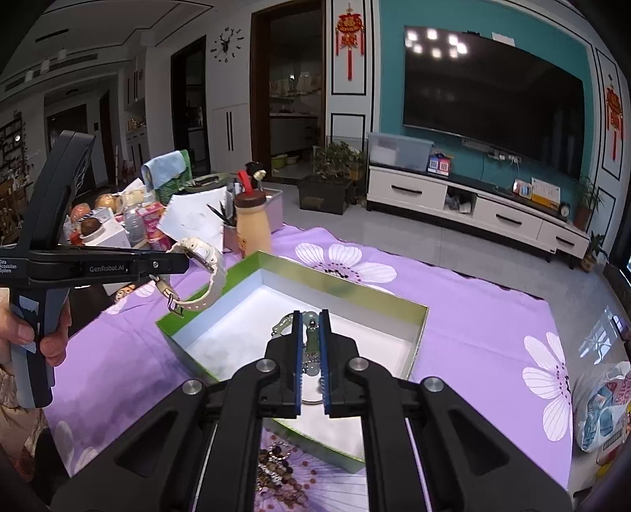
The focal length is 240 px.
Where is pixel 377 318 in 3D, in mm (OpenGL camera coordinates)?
(91, -86, -324)

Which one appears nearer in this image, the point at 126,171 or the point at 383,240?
the point at 383,240

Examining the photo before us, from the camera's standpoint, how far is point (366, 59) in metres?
1.501

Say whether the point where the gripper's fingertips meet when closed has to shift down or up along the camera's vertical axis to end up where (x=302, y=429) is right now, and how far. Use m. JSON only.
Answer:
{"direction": "down", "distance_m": 0.150}

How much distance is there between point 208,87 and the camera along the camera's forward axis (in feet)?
7.669

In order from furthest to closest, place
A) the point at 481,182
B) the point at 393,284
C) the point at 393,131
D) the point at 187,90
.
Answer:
1. the point at 187,90
2. the point at 393,131
3. the point at 481,182
4. the point at 393,284

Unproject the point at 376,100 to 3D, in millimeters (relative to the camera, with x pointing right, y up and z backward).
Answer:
(539, 1302, -1673)

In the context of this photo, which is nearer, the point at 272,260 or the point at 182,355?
the point at 182,355

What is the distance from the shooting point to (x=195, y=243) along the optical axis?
182mm

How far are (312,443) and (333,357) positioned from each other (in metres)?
0.138

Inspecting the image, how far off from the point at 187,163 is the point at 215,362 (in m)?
0.606

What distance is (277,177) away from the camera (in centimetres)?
288.7

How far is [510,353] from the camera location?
0.873 feet

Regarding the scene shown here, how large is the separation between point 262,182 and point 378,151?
1.519m

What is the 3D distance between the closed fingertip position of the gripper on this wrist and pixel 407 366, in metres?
0.201

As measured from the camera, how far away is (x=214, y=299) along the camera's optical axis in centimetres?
18.1

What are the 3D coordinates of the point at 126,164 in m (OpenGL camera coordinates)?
(-3.289, 1.631, -3.132)

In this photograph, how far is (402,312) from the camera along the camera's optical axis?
29.8 cm

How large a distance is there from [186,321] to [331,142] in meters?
2.102

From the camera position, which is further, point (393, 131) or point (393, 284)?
point (393, 131)

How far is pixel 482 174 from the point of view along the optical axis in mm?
1540

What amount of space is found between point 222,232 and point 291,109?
4.110 m

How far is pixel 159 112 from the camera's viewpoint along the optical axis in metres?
2.645

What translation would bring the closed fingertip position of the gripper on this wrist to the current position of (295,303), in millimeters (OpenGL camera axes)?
(-28, -40, -257)

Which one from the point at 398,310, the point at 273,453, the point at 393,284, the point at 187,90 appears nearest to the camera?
the point at 273,453

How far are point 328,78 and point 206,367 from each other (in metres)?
2.289

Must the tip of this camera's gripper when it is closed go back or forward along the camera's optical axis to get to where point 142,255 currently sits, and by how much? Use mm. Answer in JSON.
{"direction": "forward", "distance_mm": 23}
